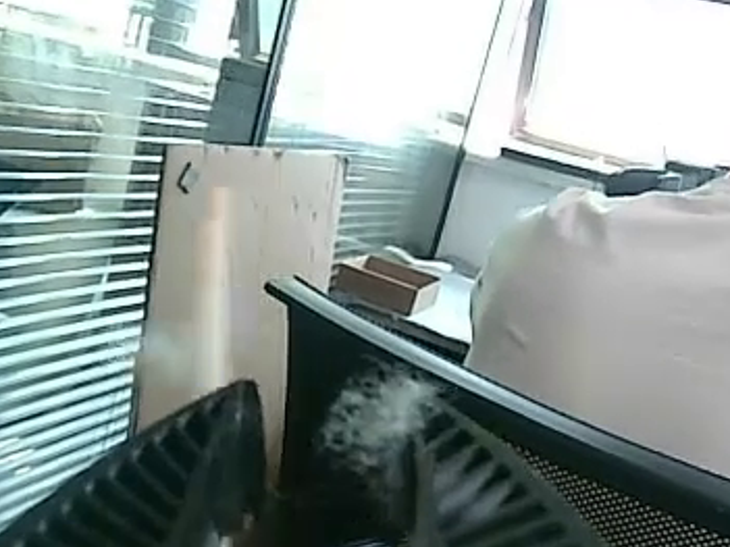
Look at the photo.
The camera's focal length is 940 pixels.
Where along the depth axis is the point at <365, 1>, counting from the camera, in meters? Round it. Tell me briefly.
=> Looks like 1.2 m.
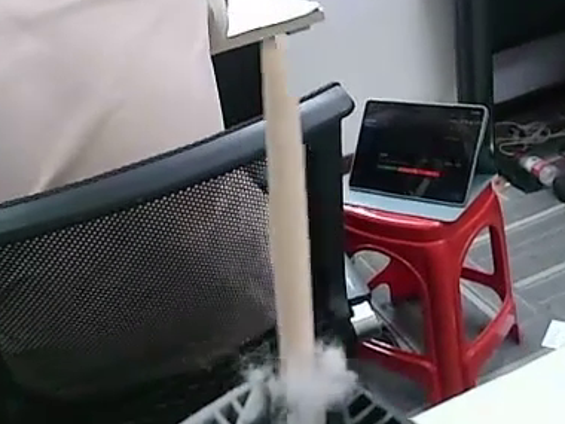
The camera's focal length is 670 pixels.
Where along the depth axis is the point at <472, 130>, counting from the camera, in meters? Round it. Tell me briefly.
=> Looks like 1.2 m.
